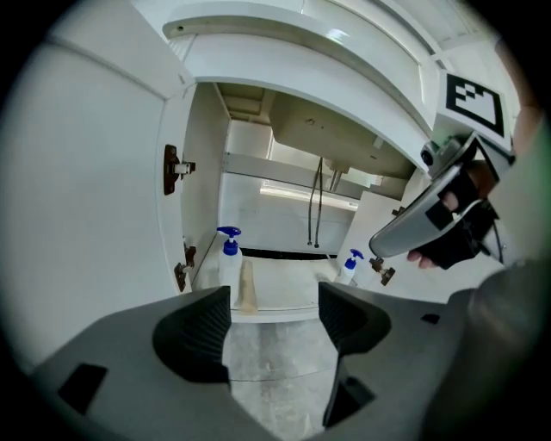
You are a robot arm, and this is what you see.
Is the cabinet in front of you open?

Yes, the cabinet is open.

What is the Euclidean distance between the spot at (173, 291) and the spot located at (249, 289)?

Around 0.201 metres.

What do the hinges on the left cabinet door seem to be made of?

Metal, with a rusty look

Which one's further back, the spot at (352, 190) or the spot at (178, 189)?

The spot at (352, 190).

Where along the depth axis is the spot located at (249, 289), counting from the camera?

Around 0.328 metres.

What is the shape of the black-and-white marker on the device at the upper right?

Roughly square

